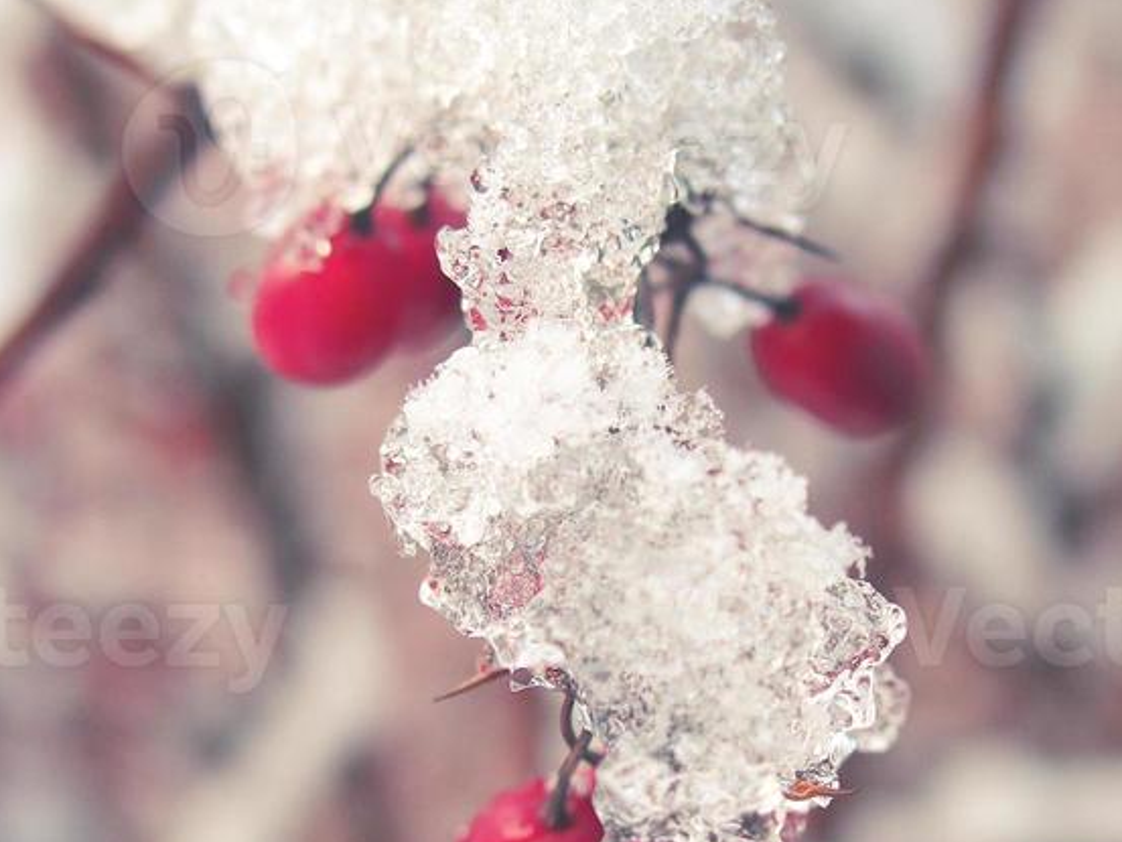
> Please report the distance between the lens and the cluster of red berries @ (358, 295). Give it in m. Return JSON.
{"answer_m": 0.102}
> How far is the ice crystal @ (658, 670) from where the picture was taken (m)? Return JSON.
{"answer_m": 0.081}
> What's the end-to-end length of the cluster of red berries @ (358, 295) (m)? Return JSON.
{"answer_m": 0.014}
